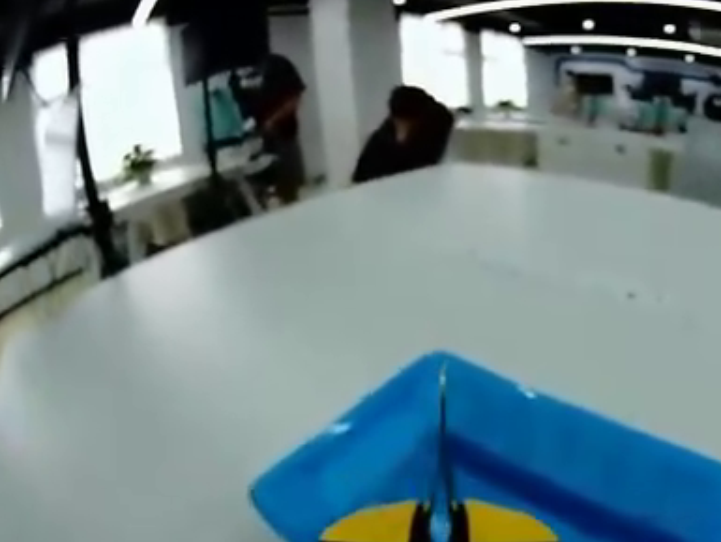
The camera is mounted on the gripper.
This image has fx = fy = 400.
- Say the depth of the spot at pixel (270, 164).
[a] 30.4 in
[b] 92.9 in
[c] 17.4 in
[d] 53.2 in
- b
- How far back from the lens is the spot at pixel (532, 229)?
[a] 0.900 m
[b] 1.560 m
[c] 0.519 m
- c
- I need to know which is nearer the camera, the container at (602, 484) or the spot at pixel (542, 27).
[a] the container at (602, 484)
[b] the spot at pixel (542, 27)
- a
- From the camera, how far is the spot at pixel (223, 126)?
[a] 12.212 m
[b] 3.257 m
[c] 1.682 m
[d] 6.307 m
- c
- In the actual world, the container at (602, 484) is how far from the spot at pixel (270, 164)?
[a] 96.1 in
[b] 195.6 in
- a
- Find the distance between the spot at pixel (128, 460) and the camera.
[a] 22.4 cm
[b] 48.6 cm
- a
